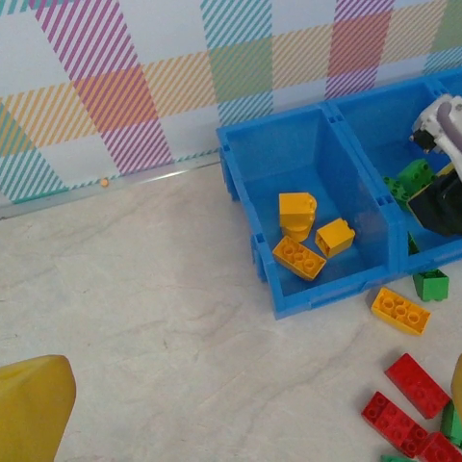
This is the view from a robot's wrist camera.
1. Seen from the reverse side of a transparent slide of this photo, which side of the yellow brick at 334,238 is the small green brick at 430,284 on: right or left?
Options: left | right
left
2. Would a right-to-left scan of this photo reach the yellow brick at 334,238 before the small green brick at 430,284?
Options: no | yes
no
